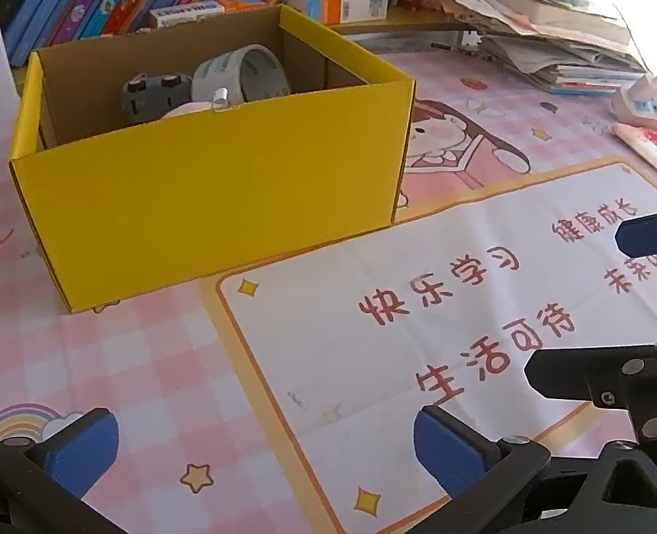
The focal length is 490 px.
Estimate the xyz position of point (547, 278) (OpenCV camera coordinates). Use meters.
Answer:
(0.165, 0.007, 0.342)

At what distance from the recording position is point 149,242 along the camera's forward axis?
276mm

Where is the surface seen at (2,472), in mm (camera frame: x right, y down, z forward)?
(-59, 38, 70)

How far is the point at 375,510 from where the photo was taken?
214 millimetres

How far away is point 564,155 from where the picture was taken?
49.0 cm

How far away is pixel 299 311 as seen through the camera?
30.1 centimetres

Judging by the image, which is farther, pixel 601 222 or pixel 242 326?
pixel 601 222

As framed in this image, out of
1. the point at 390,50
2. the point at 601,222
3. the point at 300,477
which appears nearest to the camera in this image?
the point at 300,477

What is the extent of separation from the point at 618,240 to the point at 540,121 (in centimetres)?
39.4

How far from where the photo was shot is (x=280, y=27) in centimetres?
42.8

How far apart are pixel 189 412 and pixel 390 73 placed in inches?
9.49

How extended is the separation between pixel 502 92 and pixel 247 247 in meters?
0.47

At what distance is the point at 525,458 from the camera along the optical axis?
0.283 ft

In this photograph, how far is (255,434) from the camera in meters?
0.24

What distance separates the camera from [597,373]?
133 mm

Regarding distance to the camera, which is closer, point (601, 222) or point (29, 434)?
point (29, 434)

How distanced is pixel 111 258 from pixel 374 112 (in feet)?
0.60
